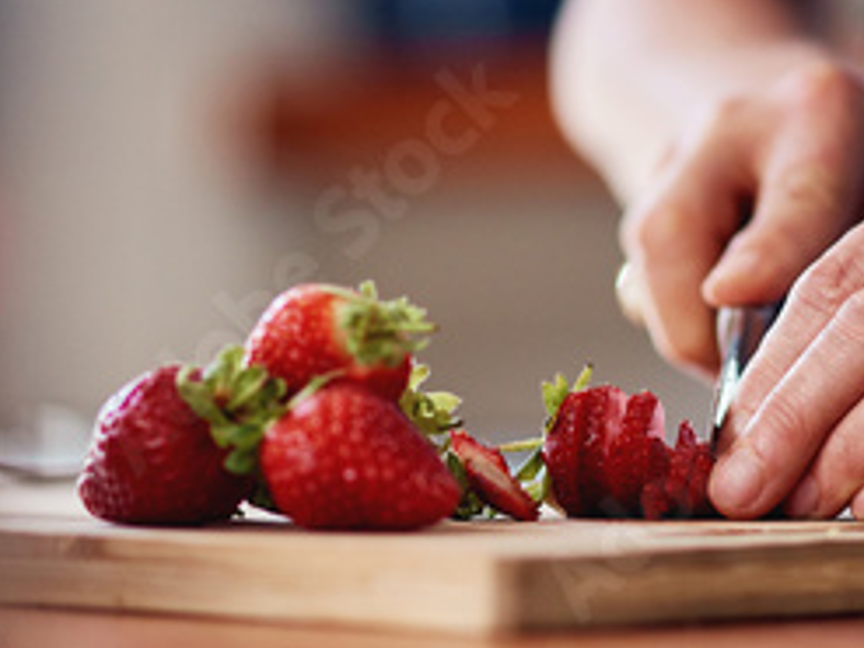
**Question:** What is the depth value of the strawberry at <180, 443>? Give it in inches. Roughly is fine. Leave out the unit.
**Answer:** 29

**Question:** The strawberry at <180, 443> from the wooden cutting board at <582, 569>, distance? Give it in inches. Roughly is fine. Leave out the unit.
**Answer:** 5

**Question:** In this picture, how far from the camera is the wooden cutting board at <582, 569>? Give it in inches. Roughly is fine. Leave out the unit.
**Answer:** 26

